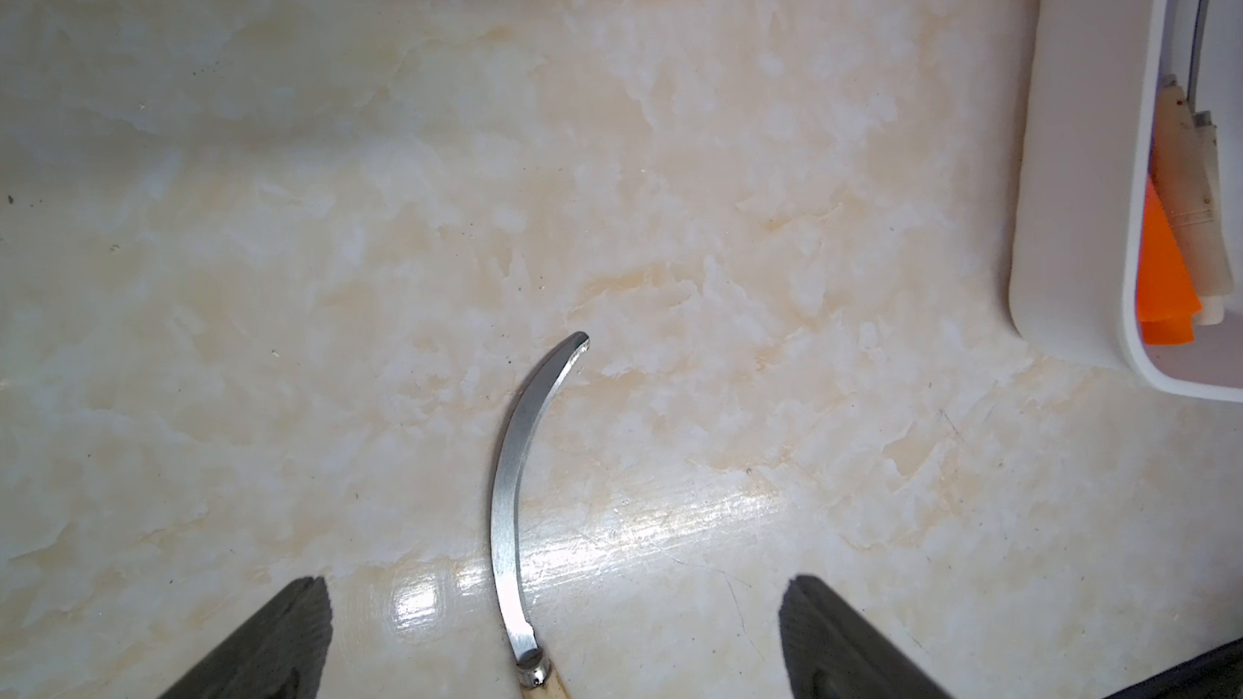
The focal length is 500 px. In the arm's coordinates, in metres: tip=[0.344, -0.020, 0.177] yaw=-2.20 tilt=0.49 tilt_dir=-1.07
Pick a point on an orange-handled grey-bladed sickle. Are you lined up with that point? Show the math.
Orange-handled grey-bladed sickle: at (546, 697)
Going straight down, the gripper lands at: (478, 420)
Offset right in the image ≈ 0.031 m
Offset up in the image ≈ -0.129 m
Image right, in the arm's axes = (cos(yaw), sin(yaw)) = (cos(-2.20), sin(-2.20)) = (-0.589, -0.808)
Image up, in the arm's axes = (-sin(yaw), cos(yaw)) = (0.808, -0.589)
Move = offset right · image right + offset up · image up = 0.031 · (-0.589, -0.808) + (-0.129) · (0.808, -0.589) = (-0.122, 0.051) m
New position = tip + move = (0.344, -0.020) + (-0.122, 0.051) = (0.222, 0.031) m
Distance to move = √((-0.122)² + 0.051²) = 0.132 m
Lined up (within 0.02 m)? 0.132 ≥ 0.02, so no
